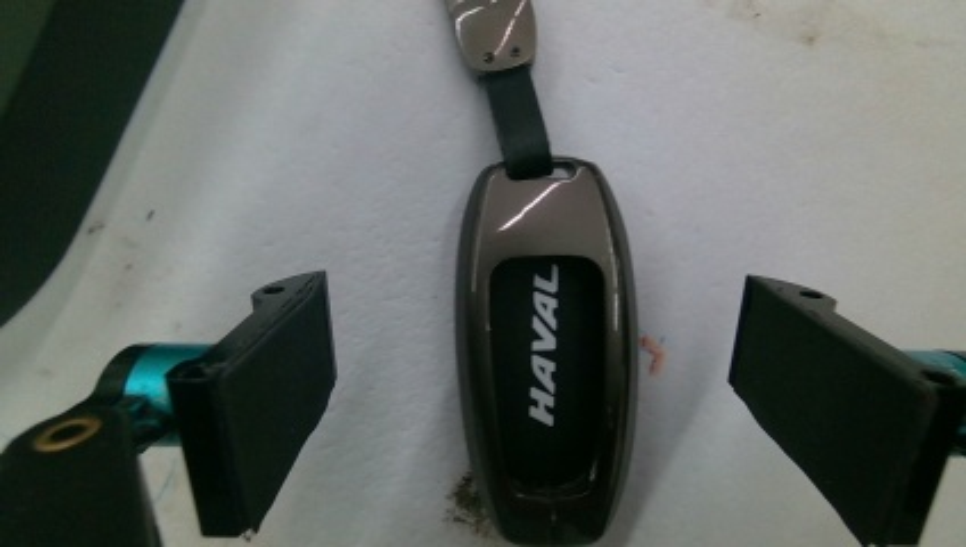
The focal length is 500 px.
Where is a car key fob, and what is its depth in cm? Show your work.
Location: (545, 290)
Endpoints: (460, 356), (633, 347)
Size in the image = √((633 − 460)² + (356 − 347)²) = 173 px
Actual size ≈ 3.9 cm
Depth = focal length × actual size / size in the image = 500 × 3.9 / 173 = 11.3 cm
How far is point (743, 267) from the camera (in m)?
0.126
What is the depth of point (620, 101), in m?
0.129
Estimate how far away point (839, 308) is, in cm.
12.5
